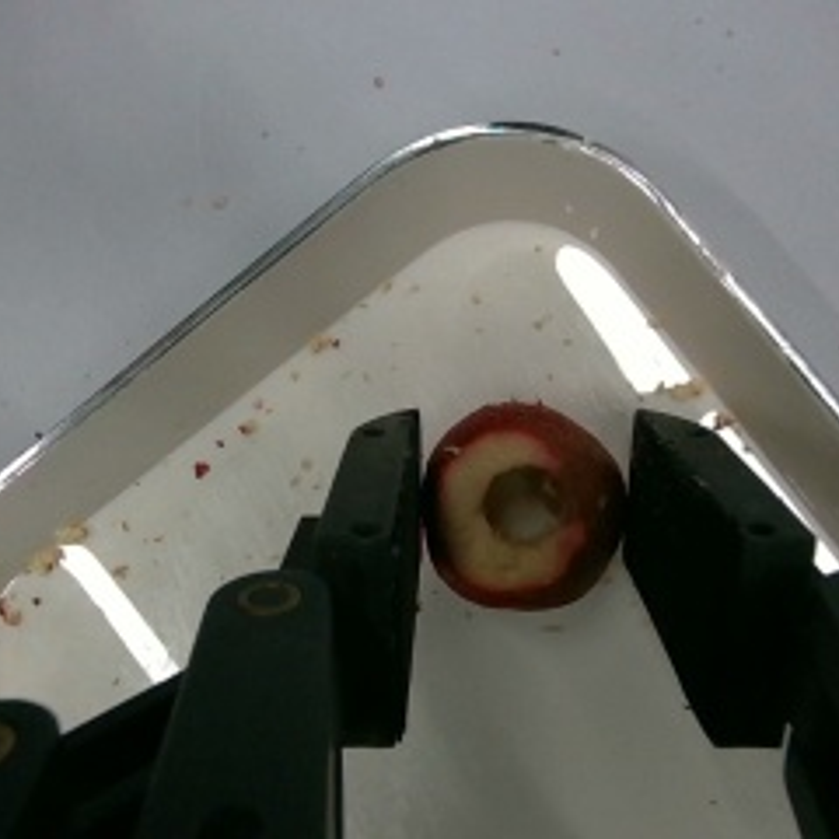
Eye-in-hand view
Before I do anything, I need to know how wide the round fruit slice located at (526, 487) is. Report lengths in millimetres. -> 22 millimetres
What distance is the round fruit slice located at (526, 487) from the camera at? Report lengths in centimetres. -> 8.5 centimetres
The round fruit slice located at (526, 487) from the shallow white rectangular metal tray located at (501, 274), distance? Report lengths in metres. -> 0.048 metres
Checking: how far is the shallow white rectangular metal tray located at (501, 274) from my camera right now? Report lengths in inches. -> 4.8 inches
